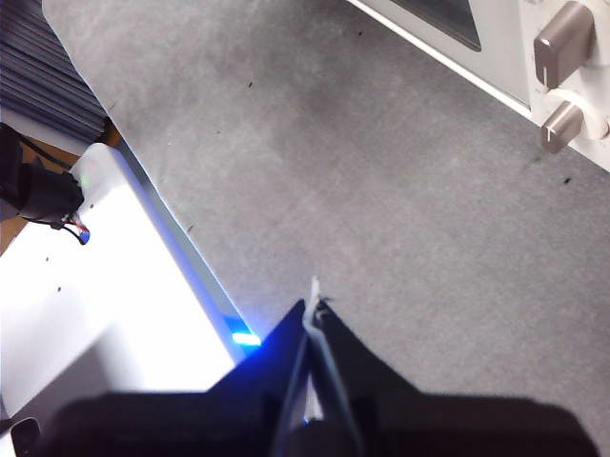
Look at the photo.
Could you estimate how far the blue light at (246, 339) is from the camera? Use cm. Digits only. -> 39
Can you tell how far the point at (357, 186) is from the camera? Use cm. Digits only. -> 36
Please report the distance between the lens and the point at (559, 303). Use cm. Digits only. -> 28
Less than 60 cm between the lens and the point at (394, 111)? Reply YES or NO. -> YES
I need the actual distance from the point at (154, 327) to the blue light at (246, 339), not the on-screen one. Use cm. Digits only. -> 10
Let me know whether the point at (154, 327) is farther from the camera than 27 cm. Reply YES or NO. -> YES
